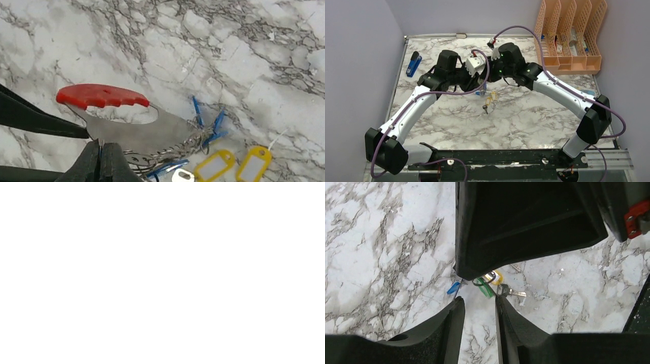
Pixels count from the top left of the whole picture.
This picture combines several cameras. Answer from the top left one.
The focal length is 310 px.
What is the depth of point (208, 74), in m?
0.353
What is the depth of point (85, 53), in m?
0.425
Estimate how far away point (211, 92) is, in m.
0.349
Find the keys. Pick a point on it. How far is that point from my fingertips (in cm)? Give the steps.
Where the fingertips would meet: pixel (102, 147), depth ≈ 14.9 cm
Keys: pixel (214, 165), depth ≈ 34.0 cm
Ahead = object depth - fingertip depth = 34.0 - 14.9 = 19.1 cm
Right of the fingertips ≈ 11.4 cm
Down from the fingertips ≈ 4.4 cm
Distance = √(ahead² + right² + down²) = √(19.1² + 11.4² + 4.4²) = 22.7 cm
